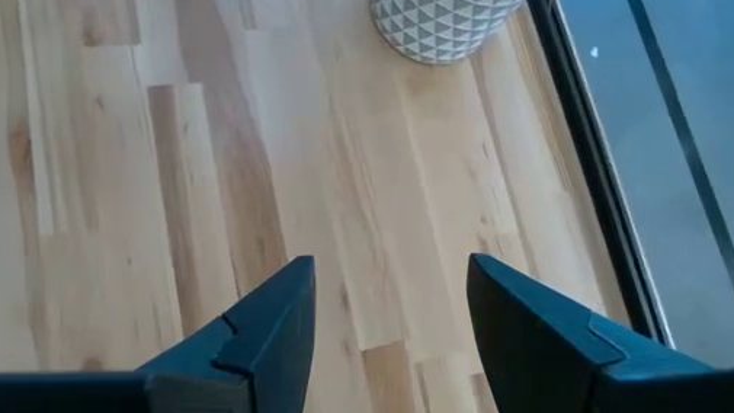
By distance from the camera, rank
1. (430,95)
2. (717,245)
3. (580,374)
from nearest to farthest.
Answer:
1. (580,374)
2. (430,95)
3. (717,245)

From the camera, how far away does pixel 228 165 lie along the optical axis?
1.277ft

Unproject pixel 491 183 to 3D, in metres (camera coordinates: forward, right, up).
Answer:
(0.465, 0.122, 0.022)

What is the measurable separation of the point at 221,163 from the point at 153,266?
9.8 cm

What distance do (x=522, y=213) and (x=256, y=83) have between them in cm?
28.1

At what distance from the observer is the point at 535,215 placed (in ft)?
1.55

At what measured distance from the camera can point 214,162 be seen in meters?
0.39

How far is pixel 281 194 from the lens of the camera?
39.8 centimetres

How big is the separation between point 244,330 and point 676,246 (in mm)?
1989

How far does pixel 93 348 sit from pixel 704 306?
1949 mm

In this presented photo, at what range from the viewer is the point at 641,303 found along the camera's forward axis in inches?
18.78

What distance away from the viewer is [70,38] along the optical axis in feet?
1.22

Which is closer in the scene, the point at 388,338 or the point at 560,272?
the point at 388,338

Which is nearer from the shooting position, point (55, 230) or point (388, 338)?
point (55, 230)

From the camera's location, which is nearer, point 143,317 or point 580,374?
point 580,374

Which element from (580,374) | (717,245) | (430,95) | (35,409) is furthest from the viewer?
(717,245)

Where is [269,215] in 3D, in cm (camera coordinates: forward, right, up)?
(39.1, -8.1, -0.8)

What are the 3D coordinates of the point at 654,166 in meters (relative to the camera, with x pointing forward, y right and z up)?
(1.762, 1.060, 0.148)

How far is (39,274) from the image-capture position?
330 millimetres

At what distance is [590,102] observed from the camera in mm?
509

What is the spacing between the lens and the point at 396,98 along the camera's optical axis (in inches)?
17.80

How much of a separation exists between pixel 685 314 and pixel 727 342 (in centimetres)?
19.5

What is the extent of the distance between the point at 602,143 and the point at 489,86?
0.14 meters
